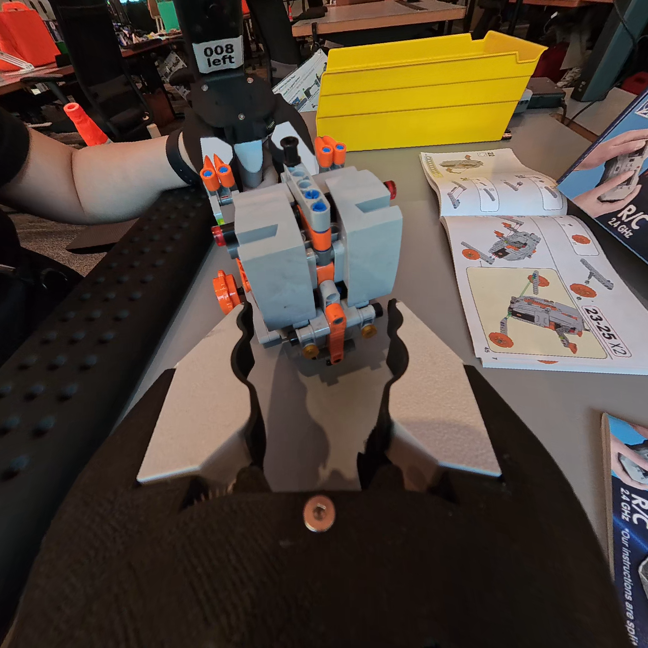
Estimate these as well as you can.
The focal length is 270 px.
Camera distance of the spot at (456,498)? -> 0.06 meters from the camera.
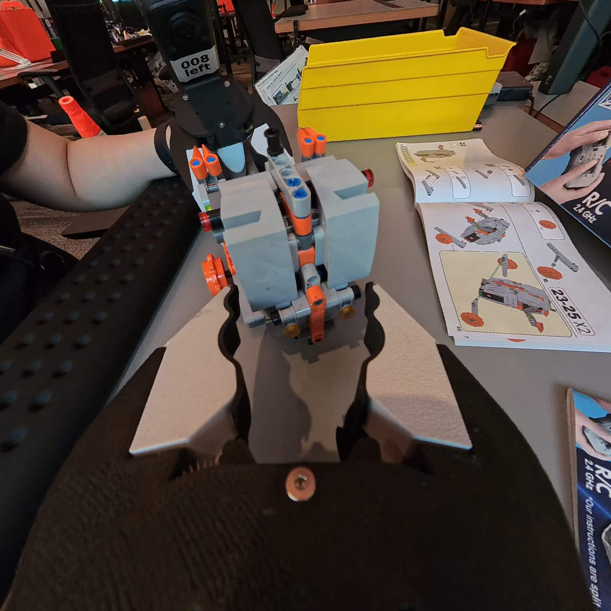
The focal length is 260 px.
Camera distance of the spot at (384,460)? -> 0.07 meters from the camera.
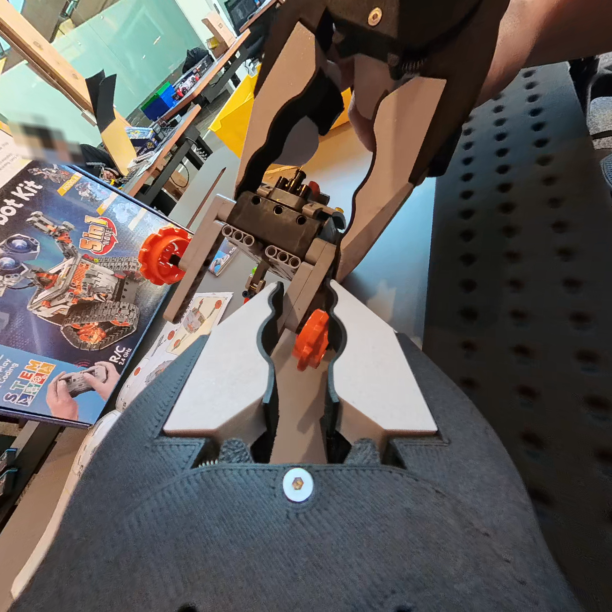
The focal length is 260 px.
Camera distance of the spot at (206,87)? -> 2.11 meters from the camera.
